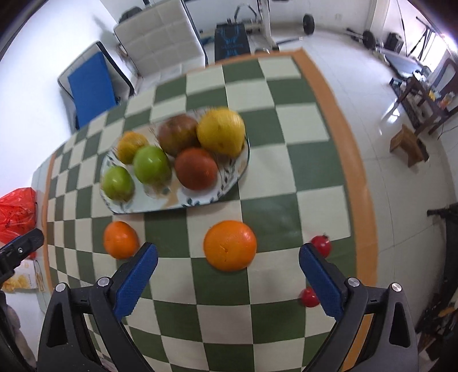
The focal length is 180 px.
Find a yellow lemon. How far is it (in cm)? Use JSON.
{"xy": [221, 127], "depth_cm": 19.2}
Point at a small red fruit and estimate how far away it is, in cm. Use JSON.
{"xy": [322, 243], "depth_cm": 18.9}
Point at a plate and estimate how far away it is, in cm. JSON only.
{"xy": [174, 195], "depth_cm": 25.1}
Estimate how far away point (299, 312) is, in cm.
19.2
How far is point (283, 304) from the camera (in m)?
0.20
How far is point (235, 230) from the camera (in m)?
0.19
